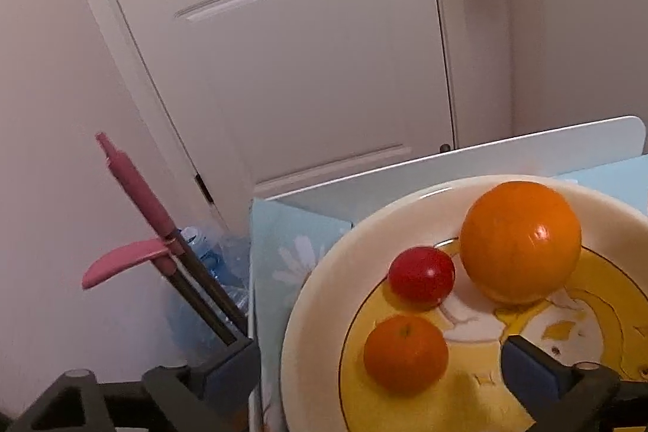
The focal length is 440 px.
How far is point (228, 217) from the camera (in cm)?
134.8
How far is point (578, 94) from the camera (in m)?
0.85
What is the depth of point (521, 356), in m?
0.12
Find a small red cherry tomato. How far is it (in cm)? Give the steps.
Pixel: (420, 276)
Opposite edges: (391, 263), (452, 287)
Size in pixels = √((452 - 391)² + (287 - 263)²) = 66 px
Actual size ≈ 3.2 cm
Distance from the camera = focal length · actual size / size in pixels = 440 · 3.2 / 66 = 21.3 cm
